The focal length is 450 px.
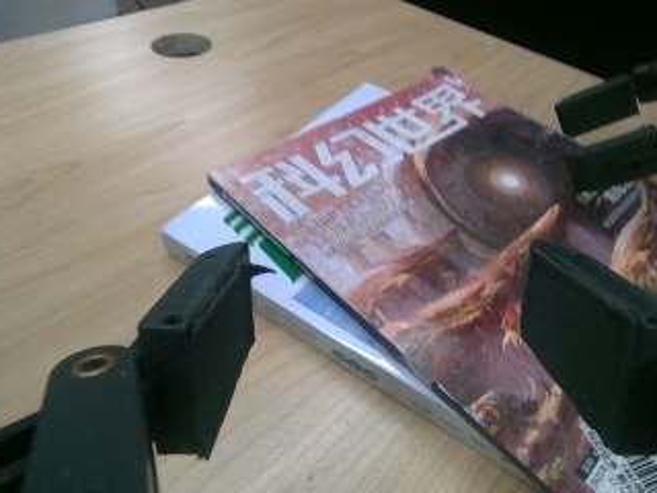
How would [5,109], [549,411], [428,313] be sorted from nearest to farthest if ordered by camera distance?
1. [549,411]
2. [428,313]
3. [5,109]

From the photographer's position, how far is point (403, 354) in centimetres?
16.1

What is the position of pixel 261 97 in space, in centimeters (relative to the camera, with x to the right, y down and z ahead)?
(-4.9, -10.9, 32.6)

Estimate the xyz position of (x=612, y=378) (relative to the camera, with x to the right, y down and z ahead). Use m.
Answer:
(0.045, 0.021, 0.069)

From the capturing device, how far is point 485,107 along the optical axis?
11.13 inches

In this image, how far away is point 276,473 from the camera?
0.506 feet

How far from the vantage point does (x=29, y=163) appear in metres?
0.260

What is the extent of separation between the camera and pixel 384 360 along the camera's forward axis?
0.550 feet

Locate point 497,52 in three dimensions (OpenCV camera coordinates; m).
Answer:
(0.158, -0.181, 0.409)

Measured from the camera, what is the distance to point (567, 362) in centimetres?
8.2

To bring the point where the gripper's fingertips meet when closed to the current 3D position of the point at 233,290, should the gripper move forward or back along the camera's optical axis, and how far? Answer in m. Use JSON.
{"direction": "back", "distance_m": 0.028}

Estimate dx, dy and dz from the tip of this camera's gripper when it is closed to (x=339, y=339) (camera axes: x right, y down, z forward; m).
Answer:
(-0.009, 0.030, 0.061)

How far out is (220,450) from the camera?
0.520ft

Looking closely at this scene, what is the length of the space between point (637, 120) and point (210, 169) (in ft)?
1.042

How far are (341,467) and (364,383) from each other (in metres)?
0.034

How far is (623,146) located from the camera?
0.199 meters

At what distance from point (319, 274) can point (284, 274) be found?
0.018 m

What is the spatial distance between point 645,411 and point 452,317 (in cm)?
10.6

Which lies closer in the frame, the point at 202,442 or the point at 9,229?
the point at 202,442

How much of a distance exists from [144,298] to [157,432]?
142 mm

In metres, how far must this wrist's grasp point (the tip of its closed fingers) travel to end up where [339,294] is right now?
0.066

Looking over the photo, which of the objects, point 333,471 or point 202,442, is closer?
point 202,442

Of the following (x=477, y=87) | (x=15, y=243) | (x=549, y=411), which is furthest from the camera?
(x=477, y=87)

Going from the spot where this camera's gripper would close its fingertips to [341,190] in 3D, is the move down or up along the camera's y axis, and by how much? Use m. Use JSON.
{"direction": "up", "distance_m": 0.034}

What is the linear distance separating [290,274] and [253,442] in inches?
2.67

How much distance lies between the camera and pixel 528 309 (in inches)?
3.76

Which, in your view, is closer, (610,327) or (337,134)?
(610,327)
